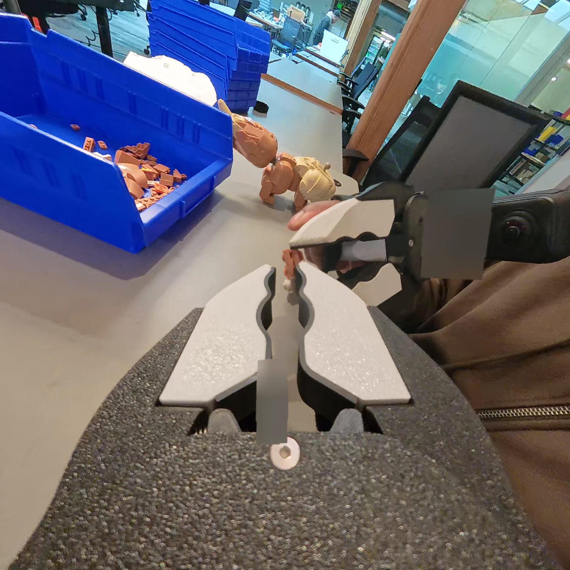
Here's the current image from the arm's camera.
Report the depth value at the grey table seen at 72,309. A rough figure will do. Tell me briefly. Somewhere near 205 mm.
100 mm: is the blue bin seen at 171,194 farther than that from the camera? yes
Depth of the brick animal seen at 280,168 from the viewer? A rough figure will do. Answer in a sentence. I'd say 374 mm.
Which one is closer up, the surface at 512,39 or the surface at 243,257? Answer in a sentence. The surface at 243,257 is nearer.
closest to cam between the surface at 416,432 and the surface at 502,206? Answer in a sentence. The surface at 416,432 is closer to the camera.
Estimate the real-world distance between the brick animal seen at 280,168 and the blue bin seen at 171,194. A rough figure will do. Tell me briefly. Looks like 177 mm.
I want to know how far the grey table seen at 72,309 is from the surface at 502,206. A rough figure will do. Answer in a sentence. It comes to 331 mm.
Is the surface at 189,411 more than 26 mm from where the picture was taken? yes
